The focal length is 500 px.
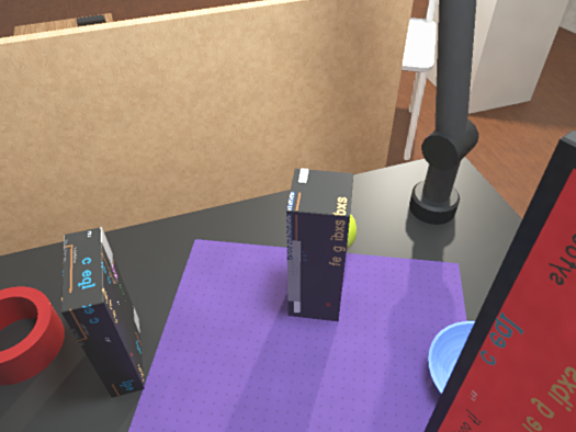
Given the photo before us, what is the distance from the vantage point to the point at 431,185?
2.361 ft

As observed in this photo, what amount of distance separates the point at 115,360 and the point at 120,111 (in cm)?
52.1

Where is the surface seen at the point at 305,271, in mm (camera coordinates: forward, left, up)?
(570, -20, -63)

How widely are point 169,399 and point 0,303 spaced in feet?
0.799

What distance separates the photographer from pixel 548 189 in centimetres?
19.3

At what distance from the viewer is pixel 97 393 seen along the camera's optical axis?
22.57 inches

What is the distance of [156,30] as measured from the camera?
0.816 meters

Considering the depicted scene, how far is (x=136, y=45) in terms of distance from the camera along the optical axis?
2.702 feet

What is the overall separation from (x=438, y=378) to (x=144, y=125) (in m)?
0.672

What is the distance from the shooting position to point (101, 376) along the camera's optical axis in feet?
1.745

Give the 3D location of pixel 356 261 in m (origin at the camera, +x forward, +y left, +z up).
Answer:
(0.703, -0.096, -0.064)

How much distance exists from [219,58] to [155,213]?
0.380m

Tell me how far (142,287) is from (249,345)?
17.5 centimetres

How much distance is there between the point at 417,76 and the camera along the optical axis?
232.7cm

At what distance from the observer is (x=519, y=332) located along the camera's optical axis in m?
0.241

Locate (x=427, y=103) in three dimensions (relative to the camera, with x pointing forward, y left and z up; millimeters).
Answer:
(2523, -706, 570)

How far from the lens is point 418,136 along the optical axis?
7.648ft
